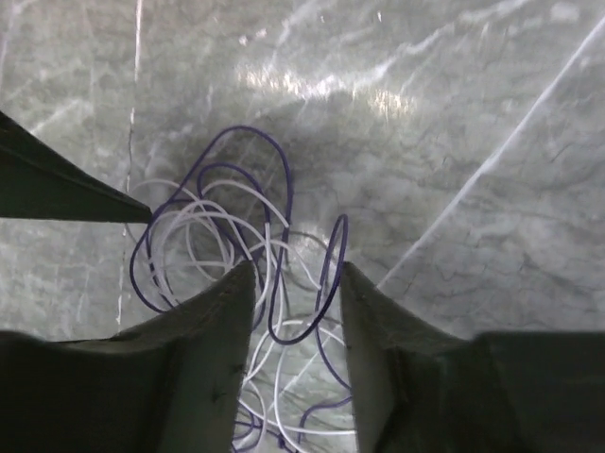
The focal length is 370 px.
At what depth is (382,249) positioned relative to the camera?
17.2 cm

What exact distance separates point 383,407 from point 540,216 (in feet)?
0.388

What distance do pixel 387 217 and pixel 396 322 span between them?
8.7 centimetres

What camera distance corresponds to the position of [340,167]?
172 mm

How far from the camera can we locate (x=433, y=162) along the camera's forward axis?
6.12 inches

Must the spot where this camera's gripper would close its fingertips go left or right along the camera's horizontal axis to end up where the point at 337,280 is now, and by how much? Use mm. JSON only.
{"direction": "right", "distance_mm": 19}

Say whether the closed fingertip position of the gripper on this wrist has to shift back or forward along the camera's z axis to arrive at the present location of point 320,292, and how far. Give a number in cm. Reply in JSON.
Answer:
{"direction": "forward", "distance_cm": 3.9}

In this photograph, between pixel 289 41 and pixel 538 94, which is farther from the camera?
pixel 289 41

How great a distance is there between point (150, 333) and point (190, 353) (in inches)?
0.53

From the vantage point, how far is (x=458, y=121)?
14.8cm

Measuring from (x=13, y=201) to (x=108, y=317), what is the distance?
4.98 inches

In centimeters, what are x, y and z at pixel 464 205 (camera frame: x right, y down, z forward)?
(6.4, -0.8, 15.3)

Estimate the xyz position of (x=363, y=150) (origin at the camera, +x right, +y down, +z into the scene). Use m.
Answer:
(0.024, -0.033, 0.166)

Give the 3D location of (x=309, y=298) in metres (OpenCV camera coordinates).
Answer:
(0.000, 0.038, 0.192)

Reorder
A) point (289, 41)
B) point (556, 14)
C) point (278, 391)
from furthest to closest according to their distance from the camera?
1. point (278, 391)
2. point (289, 41)
3. point (556, 14)

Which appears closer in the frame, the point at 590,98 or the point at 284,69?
the point at 590,98

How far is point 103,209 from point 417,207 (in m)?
0.151

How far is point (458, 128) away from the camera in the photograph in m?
0.149

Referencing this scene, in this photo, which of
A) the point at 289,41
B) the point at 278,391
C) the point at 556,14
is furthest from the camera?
the point at 278,391

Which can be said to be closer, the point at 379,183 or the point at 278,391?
the point at 379,183

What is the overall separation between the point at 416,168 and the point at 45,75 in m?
0.245

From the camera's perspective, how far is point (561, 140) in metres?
0.136

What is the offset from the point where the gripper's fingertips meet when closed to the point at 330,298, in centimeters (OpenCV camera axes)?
(1.6, 1.9, 3.8)

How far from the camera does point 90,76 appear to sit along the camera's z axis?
225mm

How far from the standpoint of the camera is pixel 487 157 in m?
0.147

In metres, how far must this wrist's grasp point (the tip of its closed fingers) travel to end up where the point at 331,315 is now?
0.051

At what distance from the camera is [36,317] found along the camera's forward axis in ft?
0.987
